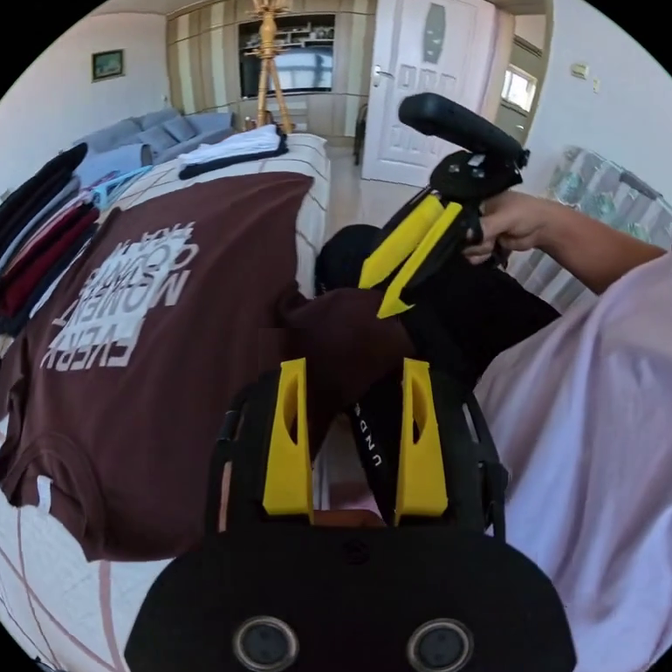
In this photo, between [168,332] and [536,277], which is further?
[536,277]

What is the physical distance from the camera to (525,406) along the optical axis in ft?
0.426

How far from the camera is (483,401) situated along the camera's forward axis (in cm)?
17.7

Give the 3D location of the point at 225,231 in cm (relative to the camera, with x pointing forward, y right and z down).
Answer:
(31.1, -15.3, -14.8)

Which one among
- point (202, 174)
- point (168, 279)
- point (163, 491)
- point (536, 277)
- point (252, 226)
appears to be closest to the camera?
point (163, 491)

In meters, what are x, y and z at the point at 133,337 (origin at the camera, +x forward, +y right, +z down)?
(0.200, -0.203, -0.005)

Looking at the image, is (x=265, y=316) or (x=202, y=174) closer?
(x=265, y=316)

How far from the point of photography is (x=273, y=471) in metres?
0.067

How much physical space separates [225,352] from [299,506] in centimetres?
16.8

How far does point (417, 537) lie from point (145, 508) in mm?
185

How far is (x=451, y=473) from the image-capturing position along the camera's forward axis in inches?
2.45

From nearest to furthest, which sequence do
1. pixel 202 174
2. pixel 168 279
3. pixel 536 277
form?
1. pixel 168 279
2. pixel 202 174
3. pixel 536 277

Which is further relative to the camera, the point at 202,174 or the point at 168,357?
the point at 202,174

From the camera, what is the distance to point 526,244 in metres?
0.187

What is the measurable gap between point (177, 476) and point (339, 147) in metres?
3.678

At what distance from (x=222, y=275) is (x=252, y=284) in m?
0.038

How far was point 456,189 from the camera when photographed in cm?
16.2

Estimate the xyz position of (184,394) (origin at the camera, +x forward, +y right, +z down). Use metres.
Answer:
(0.169, -0.120, 0.043)

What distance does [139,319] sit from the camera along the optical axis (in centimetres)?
21.3

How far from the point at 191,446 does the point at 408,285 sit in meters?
0.185

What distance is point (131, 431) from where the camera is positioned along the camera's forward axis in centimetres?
14.5

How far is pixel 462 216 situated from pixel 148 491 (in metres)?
0.297

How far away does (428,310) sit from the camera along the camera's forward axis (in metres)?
0.282
